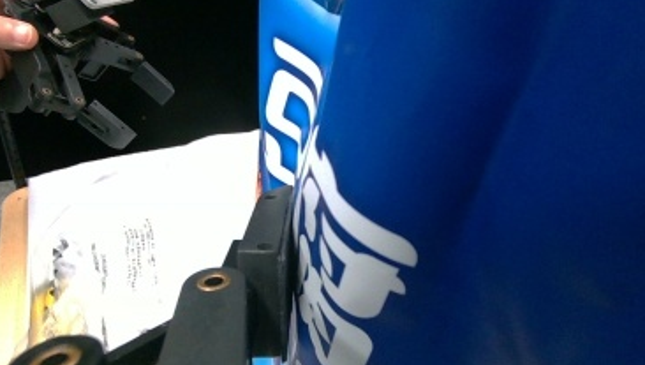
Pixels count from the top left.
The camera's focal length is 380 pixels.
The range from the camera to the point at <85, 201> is 38.0 cm.
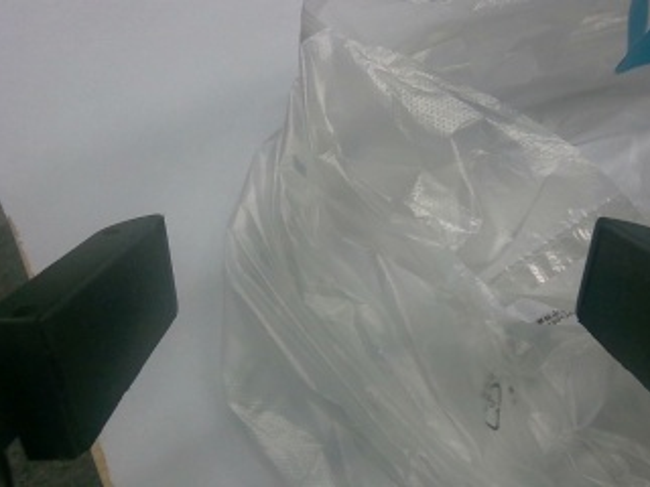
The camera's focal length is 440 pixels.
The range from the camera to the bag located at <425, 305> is 16.6 cm.
